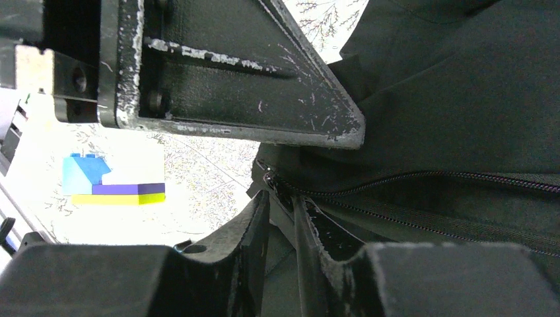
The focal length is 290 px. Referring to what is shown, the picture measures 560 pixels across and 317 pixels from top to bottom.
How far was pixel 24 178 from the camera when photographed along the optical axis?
0.379m

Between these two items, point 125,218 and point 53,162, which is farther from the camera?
point 53,162

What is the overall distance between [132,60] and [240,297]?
6.5cm

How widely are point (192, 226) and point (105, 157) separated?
0.456 feet

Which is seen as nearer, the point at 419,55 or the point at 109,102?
the point at 109,102

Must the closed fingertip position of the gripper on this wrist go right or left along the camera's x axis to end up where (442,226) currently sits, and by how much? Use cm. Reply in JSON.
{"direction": "right", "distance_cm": 8.6}

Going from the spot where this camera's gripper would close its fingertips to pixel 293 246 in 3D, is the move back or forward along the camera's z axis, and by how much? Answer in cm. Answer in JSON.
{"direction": "forward", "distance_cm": 5.3}

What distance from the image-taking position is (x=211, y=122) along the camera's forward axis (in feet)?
0.308

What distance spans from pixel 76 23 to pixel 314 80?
70 millimetres

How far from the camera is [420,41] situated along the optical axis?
0.175 metres

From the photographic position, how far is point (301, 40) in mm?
96

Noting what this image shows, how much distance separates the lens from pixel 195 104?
0.093 m

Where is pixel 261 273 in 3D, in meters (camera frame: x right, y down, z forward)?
(-0.008, 0.044, 0.111)

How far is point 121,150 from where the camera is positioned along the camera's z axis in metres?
0.305

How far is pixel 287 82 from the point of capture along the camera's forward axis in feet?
0.324

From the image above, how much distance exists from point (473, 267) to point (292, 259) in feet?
0.596

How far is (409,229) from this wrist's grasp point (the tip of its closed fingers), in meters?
0.072

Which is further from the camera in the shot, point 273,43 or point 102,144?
point 102,144

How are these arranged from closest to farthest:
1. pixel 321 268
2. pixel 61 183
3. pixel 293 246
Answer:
pixel 321 268 < pixel 293 246 < pixel 61 183

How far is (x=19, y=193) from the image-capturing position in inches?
15.04

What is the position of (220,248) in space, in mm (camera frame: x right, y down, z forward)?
(-16, 23, 75)

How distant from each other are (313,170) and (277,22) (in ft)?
0.219

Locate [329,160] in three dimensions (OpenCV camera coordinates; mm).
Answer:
(22, 0, 133)

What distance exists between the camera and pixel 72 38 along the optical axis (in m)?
0.069

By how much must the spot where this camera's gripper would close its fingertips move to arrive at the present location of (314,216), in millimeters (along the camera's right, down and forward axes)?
(13, 2, -44)

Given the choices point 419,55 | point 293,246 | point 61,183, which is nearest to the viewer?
point 419,55
